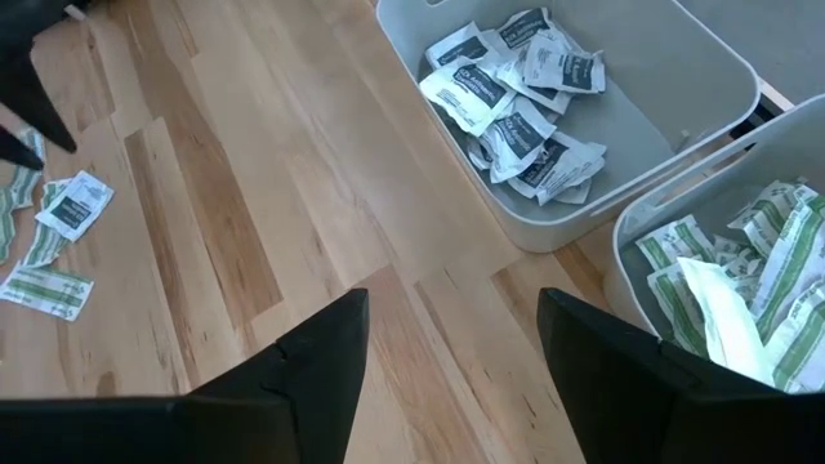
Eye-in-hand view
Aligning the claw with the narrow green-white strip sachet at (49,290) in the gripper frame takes 33 cm left and 11 cm down.
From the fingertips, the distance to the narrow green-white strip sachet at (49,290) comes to 41 cm.
